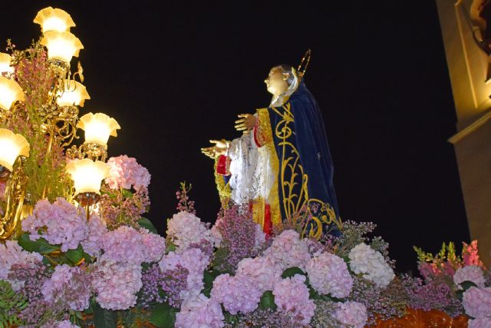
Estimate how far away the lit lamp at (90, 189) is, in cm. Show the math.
Endpoints: (87, 158), (87, 220)
True span ≈ 31.8 cm
Span in the image = 220 − 158 = 62 px
Focal length ≈ 590 px
Depth = focal length × true span / span in the image = 590 × 31.8 / 62 = 302.6 cm
